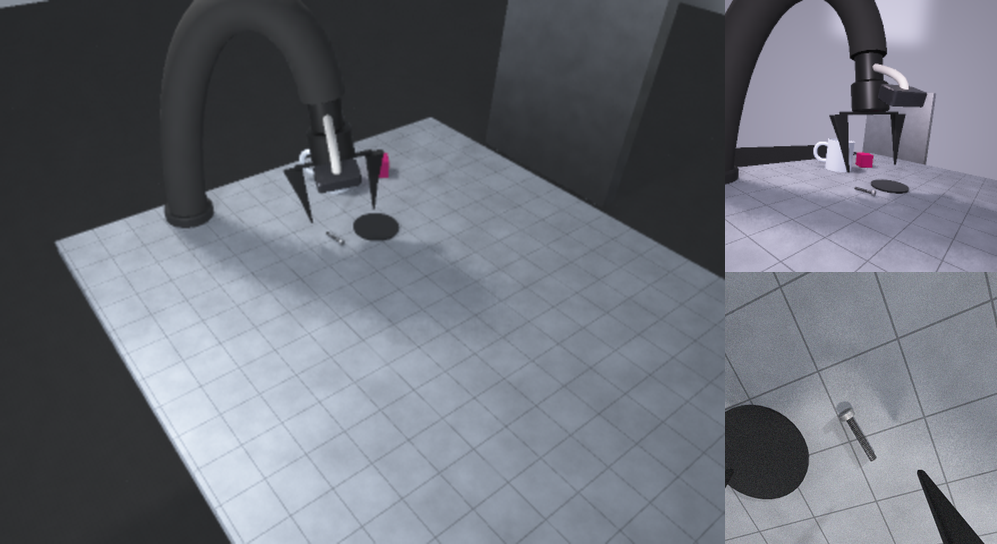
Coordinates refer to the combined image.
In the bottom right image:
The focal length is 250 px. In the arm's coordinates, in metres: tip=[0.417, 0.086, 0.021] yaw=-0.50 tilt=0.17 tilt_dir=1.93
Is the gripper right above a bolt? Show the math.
Bolt: pixel (857, 432)
Going straight down, the gripper lands at: (838, 436)
Gap right in the image ≈ 0.015 m
Gap up in the image ≈ 0.008 m
Image right, in the arm's axes = (cos(yaw), sin(yaw)) = (cos(-0.50), sin(-0.50)) = (0.878, -0.479)
Image up, in the arm's axes = (-sin(yaw), cos(yaw)) = (0.479, 0.878)
Move = gap right * image right + gap up * image up = 0.015 * (0.878, -0.479) + 0.008 * (0.479, 0.878) = (0.017, 0.000) m
Goal = tip + move = (0.417, 0.086) + (0.017, 0.000) = (0.434, 0.086) m
Length of the move = sqrt(0.017^2 + 0.000^2) = 0.017 m
Lined up (within 0.02 m)? 0.017 < 0.02, so yes
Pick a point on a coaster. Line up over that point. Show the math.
Coaster: pixel (758, 451)
Going straight down, the gripper lands at: (838, 436)
Gap right in the image ≈ -0.064 m
Gap up in the image ≈ -0.017 m
Image right, in the arm's axes = (cos(yaw), sin(yaw)) = (cos(-0.50), sin(-0.50)) = (0.878, -0.479)
Image up, in the arm's axes = (-sin(yaw), cos(yaw)) = (0.479, 0.878)
Move = gap right * image right + gap up * image up = -0.064 * (0.878, -0.479) + (-0.017) * (0.479, 0.878) = (-0.064, 0.016) m
Goal = tip + move = (0.417, 0.086) + (-0.064, 0.016) = (0.353, 0.102) m
Length of the move = sqrt((-0.064)^2 + 0.016^2) = 0.066 m
Lined up to begin with (within 0.02 m)? 0.066 >= 0.02, so no
